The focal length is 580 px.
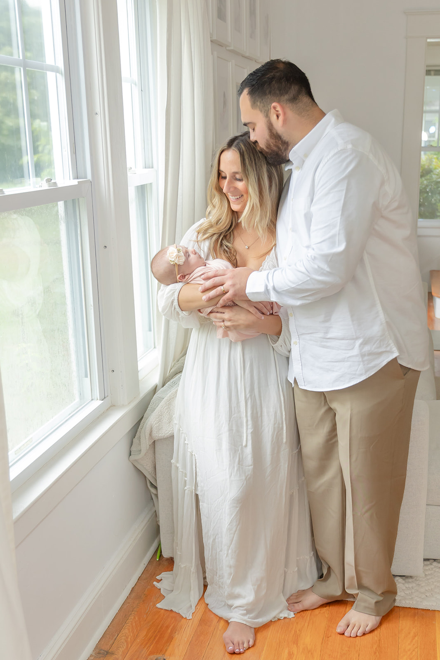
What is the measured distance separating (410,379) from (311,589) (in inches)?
34.4

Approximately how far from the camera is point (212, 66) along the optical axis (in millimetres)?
2559

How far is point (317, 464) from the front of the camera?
79.0 inches

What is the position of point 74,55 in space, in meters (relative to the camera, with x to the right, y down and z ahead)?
(-0.44, -0.84, 1.78)

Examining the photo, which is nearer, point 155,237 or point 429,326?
point 155,237

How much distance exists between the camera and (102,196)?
6.33 ft

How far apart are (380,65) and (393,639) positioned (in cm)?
400

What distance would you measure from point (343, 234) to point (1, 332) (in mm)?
959

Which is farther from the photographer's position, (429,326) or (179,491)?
(429,326)

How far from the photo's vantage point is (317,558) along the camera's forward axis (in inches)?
86.4

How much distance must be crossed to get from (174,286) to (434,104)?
16.7ft

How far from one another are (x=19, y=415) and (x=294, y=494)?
1.01 meters

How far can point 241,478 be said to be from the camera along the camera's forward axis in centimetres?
194

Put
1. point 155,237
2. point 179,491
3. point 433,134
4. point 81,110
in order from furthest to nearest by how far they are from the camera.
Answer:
point 433,134 > point 155,237 > point 179,491 > point 81,110

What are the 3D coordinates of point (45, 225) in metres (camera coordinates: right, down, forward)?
(-0.51, -0.31, 1.69)

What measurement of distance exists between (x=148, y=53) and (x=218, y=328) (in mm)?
1235

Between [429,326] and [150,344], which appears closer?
[150,344]

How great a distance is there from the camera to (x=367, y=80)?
4457 mm

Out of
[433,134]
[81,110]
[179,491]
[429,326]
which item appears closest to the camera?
[81,110]

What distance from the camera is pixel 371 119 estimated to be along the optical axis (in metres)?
4.54

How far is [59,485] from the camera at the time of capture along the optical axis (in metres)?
1.65

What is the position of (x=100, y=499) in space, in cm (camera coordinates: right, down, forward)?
(-41, 58, 197)

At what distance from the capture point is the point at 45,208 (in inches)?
66.6
